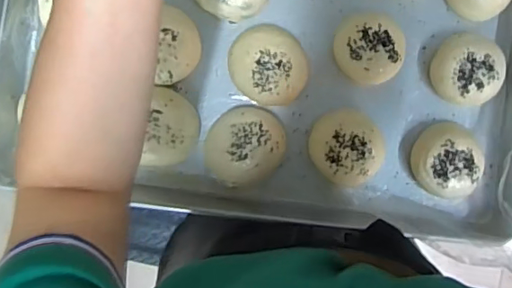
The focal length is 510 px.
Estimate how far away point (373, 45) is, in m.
0.58
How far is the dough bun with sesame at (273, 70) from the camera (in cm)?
59.0
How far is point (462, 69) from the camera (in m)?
0.59
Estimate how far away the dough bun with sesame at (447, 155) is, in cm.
59.7
